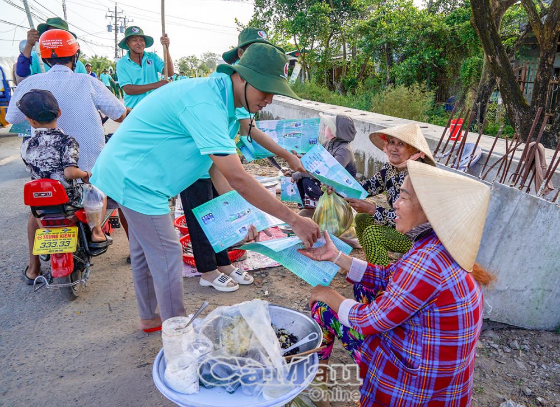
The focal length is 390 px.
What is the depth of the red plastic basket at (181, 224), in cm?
414.1
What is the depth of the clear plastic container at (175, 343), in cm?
150.0
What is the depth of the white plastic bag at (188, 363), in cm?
143.1
